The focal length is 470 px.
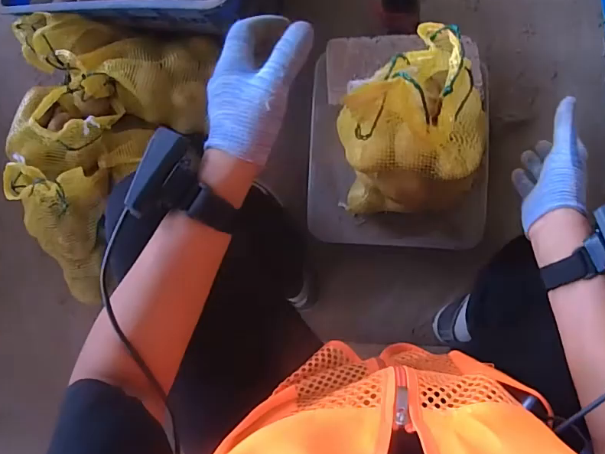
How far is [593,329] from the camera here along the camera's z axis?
34.0 cm

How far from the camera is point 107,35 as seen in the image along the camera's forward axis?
2.510ft

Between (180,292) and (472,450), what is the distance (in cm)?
24.6

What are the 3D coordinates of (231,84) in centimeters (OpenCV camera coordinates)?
(-5.7, -11.3, 35.8)

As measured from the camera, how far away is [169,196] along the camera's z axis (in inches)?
13.88

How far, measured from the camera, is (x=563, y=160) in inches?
14.63

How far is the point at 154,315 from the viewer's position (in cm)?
35.2

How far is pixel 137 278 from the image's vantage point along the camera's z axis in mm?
356

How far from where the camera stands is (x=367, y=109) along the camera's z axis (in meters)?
0.44

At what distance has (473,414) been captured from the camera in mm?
270

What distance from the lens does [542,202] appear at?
38.4cm

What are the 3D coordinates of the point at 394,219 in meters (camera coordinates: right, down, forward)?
(0.151, -0.014, 0.768)

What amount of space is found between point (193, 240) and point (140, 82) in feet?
1.52

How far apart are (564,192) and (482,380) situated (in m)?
0.19

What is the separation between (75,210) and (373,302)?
594 mm

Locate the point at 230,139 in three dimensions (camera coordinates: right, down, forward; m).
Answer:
(-0.056, -0.068, 0.357)
